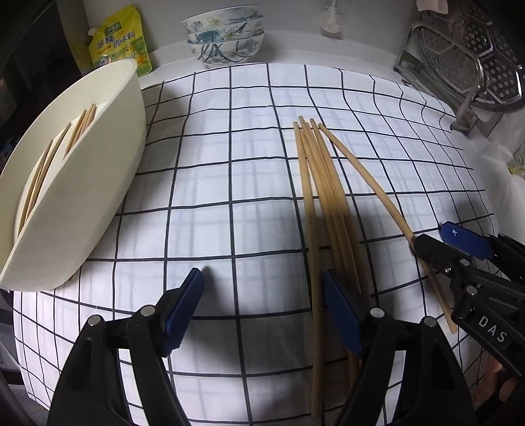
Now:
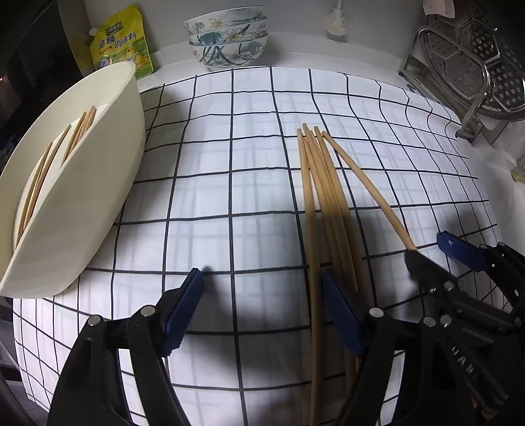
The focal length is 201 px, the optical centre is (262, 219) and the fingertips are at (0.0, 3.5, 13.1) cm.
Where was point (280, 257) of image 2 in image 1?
[279, 241]
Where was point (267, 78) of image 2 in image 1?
[264, 74]
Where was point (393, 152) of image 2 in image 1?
[387, 142]
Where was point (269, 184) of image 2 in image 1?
[267, 173]
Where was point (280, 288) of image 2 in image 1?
[280, 271]
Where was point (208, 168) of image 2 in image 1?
[208, 159]
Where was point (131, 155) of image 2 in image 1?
[132, 149]
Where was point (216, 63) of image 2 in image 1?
[214, 60]
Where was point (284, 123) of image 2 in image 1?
[281, 116]
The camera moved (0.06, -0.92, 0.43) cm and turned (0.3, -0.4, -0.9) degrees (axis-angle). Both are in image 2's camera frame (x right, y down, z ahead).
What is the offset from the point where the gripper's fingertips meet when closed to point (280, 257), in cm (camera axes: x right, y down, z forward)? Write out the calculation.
Same point in image 1: (279, 241)
Lens distortion: small
Corrected for the turn = (279, 241) rotated by (-0.3, 0.4, 0.9) degrees = (280, 242)
Disparity in y = 242 - 257 = -15 px
Pixels from centre = 242 - 219 = 23 px
Depth = (focal length * move down - pixels from centre * move ahead) / disparity = (201 * (-0.92) - 23 * 0.43) / (-15) = (-184.92 - 9.89) / (-15) = -194.81 / (-15) = 13.0 cm
Right of the camera = (x - centre x) * depth / focal length = (280 - 262) * 13.0 / 201 = 1.2 cm
Down from the camera = (y - centre y) * depth / focal length = (257 - 219) * 13.0 / 201 = 2.5 cm
Offset = (right, down, depth) - fingertips = (1.2, 2.5, 13.0) - (0.0, 3.5, 13.1) = (1.2, -1.0, -0.1) cm
Between the fingers? maybe
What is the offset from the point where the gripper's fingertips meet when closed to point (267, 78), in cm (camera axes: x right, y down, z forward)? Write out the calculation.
Same point in image 1: (264, 74)
Lens distortion: too large to triangulate
Depth by eye ~ 19.8 cm
Right of the camera ~ 0.6 cm
Down from the camera ~ -17.0 cm
Offset = (right, down, depth) - fingertips = (0.6, -17.0, 19.8) - (0.0, 3.5, 13.1) = (0.6, -20.5, 6.7) cm
Between the fingers? no
